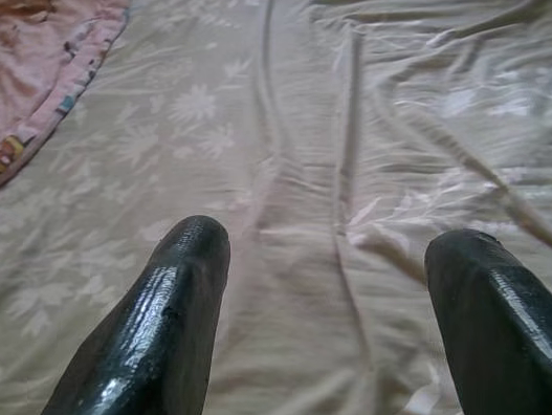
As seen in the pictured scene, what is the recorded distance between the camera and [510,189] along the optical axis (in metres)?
0.374

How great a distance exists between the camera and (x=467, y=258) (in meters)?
0.079

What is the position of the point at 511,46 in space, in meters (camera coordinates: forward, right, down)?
(0.508, 0.293, -0.200)

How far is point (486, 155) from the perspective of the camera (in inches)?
16.05

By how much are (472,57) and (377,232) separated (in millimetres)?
292

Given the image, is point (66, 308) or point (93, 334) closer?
point (93, 334)

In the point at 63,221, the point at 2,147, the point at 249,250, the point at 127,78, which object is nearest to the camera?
the point at 249,250

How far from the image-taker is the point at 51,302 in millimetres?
422

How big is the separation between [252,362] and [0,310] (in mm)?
278

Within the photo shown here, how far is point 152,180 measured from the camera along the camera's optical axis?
50.7 centimetres

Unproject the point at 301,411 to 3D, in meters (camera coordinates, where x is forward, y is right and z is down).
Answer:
(0.298, 0.018, 0.149)

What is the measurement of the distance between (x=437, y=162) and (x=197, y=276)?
1.280ft

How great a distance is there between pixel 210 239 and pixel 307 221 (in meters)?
0.319

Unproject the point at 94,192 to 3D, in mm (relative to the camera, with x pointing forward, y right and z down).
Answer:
(518, -219, -18)

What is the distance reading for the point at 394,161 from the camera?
17.00 inches

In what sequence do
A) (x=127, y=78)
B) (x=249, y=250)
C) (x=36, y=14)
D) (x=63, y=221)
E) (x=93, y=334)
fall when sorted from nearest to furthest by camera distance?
1. (x=93, y=334)
2. (x=249, y=250)
3. (x=63, y=221)
4. (x=127, y=78)
5. (x=36, y=14)

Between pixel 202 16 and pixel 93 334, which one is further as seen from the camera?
pixel 202 16

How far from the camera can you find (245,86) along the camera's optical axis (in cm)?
58.3

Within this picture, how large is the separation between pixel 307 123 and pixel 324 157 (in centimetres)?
6.7

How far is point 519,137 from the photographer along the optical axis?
1.353ft

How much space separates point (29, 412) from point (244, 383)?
189mm

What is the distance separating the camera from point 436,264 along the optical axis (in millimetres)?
97

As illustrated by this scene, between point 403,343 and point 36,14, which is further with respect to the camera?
point 36,14
